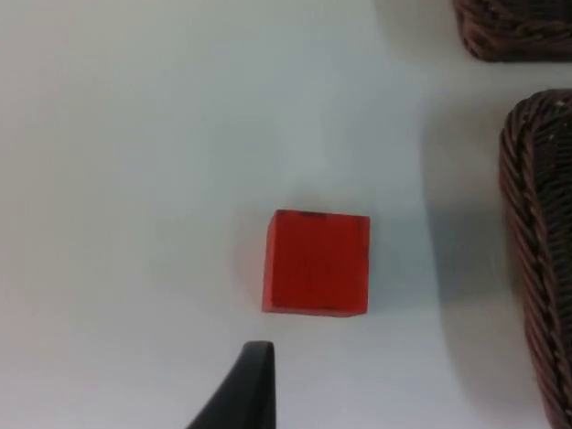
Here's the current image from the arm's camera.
Query: How much distance separates the camera from the red cube located at (317, 261)? A rough figure will do.
Result: 0.28 m
Query: Next, the distance between the surface at (30, 108) and the surface at (139, 47). A rough figure will do.
Result: 0.07 m
Query: How far off is the surface at (180, 175) from whoever took this picture? A rough figure will do.
Result: 0.33 m
